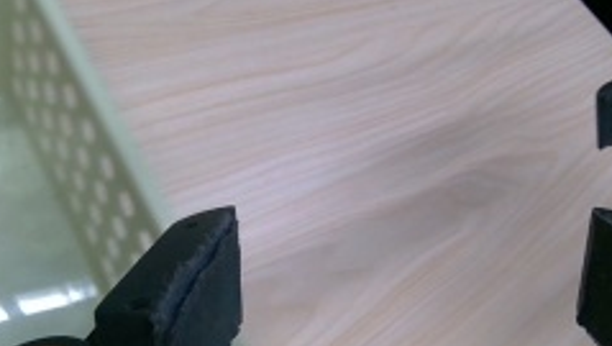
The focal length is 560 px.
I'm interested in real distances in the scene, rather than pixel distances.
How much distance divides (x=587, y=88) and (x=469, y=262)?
251mm

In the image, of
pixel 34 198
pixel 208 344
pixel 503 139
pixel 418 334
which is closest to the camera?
pixel 208 344

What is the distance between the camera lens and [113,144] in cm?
18.0

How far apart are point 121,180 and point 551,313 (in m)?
0.255

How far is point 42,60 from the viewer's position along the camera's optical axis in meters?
0.213

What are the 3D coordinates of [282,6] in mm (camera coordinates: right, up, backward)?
(-14, 109, -376)

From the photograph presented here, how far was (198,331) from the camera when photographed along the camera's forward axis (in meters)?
0.079

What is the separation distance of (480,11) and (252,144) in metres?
0.271

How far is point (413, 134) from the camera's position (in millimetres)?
354

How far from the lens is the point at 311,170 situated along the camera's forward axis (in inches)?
12.12

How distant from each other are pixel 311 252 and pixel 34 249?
0.398ft

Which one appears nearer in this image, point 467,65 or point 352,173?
point 352,173

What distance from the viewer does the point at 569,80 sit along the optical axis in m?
0.462

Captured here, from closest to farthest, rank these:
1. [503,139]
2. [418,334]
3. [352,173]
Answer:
1. [418,334]
2. [352,173]
3. [503,139]

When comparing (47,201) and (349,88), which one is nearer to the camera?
(47,201)

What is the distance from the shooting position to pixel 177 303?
7.4 centimetres

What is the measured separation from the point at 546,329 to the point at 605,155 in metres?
0.187

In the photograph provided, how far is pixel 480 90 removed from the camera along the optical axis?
40.5cm

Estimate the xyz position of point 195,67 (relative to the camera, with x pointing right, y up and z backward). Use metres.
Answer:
(-0.060, 0.058, -0.320)

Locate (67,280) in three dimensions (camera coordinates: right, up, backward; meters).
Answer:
(-0.095, -0.044, -0.231)

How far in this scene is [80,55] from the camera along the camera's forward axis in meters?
0.192

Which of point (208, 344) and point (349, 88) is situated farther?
point (349, 88)
